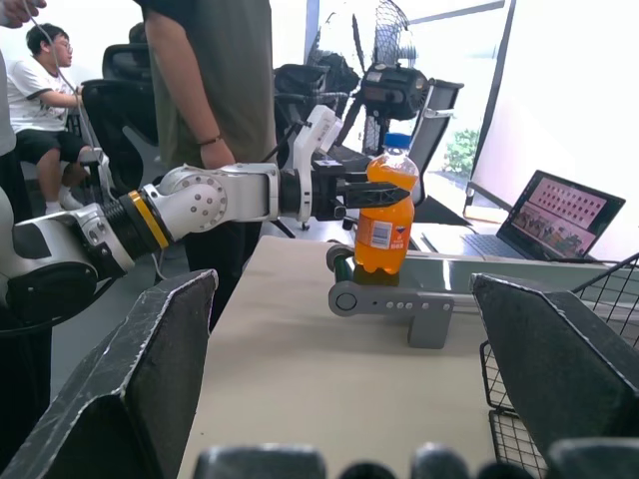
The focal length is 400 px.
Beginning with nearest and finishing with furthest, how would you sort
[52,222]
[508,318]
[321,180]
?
[508,318] → [52,222] → [321,180]

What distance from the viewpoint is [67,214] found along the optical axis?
13.67 inches

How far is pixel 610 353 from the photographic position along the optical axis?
0.202ft

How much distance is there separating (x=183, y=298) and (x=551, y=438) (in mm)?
75

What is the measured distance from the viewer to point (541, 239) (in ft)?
3.198

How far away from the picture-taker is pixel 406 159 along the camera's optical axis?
442mm

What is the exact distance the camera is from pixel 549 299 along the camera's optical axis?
0.075m

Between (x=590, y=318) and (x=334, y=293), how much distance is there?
0.350 meters

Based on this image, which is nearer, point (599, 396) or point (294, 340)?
point (599, 396)

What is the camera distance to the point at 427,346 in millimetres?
442

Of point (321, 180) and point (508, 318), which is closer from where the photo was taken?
point (508, 318)

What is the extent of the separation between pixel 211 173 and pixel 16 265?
178mm

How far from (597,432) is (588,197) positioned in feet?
3.289

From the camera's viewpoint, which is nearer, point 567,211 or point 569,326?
point 569,326

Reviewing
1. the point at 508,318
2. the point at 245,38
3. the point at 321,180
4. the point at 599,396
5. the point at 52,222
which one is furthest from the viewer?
the point at 245,38

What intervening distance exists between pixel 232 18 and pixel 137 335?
98.6cm

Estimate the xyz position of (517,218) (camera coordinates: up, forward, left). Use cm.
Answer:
(6.4, 106.8, -55.1)

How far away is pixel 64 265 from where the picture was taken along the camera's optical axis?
12.42 inches

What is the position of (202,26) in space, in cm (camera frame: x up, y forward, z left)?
(48.2, 86.8, 25.5)

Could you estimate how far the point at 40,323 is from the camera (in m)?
0.323

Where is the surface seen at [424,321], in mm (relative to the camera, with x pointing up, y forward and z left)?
(-88, 431, -120)

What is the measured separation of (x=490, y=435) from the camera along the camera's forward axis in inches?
13.47

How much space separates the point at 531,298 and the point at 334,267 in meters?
0.408
